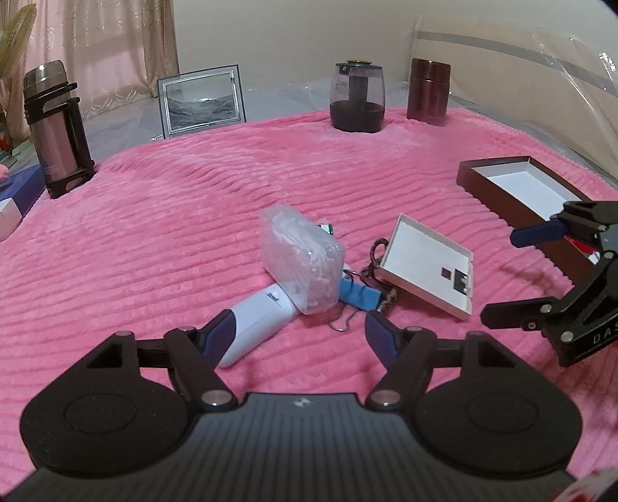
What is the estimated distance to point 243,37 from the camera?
3.291 feet

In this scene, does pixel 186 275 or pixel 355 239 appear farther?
pixel 355 239

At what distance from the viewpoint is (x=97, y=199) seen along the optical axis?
396 mm

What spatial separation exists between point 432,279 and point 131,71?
6.769 ft

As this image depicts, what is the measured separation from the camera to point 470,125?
0.683m

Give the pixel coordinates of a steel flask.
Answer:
(53,127)

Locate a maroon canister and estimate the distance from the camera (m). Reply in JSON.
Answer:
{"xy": [429, 90], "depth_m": 0.619}

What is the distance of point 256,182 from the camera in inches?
15.08

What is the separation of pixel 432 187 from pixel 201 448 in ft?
1.295

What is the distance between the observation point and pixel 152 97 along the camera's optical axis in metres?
1.498

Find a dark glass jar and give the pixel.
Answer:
(357, 96)

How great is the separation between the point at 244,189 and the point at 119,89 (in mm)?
1810

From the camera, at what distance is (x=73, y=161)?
44.6 cm

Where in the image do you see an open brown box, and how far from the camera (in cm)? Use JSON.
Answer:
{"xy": [513, 184], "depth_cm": 39.9}

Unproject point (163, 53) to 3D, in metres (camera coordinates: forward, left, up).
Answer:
(1.353, 0.862, 1.198)

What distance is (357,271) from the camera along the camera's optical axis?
263mm

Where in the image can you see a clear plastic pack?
(301, 263)

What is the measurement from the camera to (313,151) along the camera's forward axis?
18.75 inches

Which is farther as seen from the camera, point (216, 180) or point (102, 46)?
point (102, 46)

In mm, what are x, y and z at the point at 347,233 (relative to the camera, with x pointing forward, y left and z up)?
(303, -49, 12)

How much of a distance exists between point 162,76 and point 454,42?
171.3 centimetres

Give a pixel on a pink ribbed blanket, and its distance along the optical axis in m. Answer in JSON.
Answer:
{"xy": [154, 232], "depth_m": 0.318}

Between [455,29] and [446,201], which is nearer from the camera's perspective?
[446,201]
